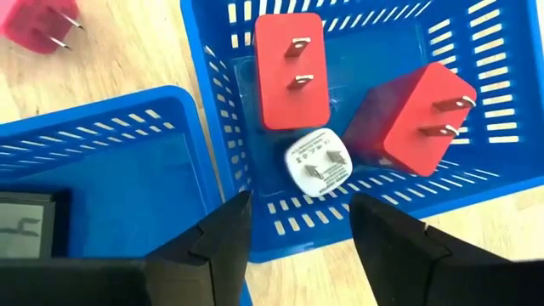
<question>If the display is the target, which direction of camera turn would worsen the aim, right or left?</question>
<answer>right</answer>
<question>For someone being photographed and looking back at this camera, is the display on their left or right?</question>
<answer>right</answer>
